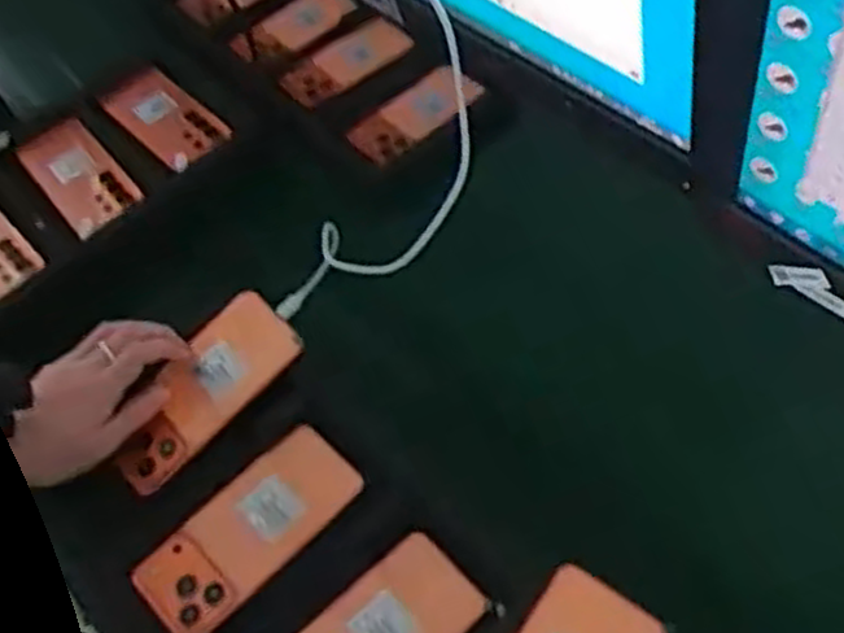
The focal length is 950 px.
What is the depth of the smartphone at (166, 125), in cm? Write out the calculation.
Edges: (126, 82), (207, 155)
Real span parallel to the image plane: about 12.1 cm
Apparent span = sqrt((207 - 126)^2 + (155 - 82)^2) = 109 px
Distance = focal length * real span / apparent span = 950 * 12.1 / 109 = 105.5 cm
